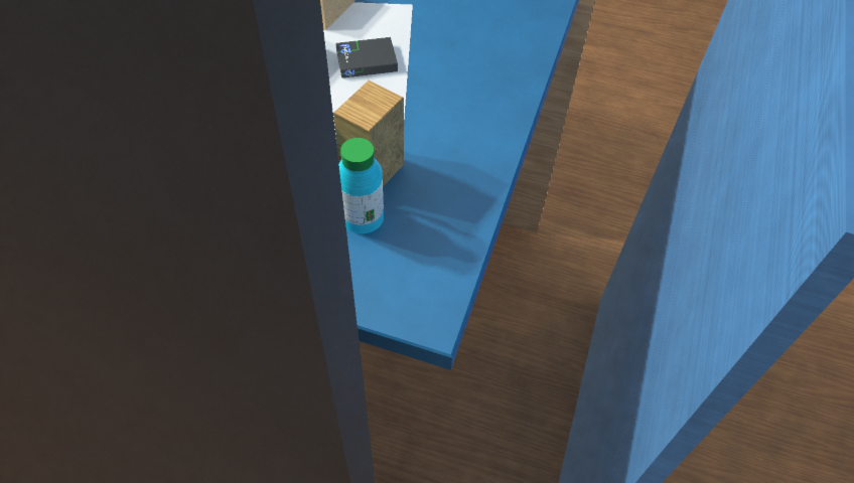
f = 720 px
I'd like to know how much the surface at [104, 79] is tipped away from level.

90°

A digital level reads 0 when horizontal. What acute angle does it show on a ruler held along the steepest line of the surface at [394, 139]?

90°

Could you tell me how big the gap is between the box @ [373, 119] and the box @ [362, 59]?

12cm

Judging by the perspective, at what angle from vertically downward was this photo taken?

35°

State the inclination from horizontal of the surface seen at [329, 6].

90°

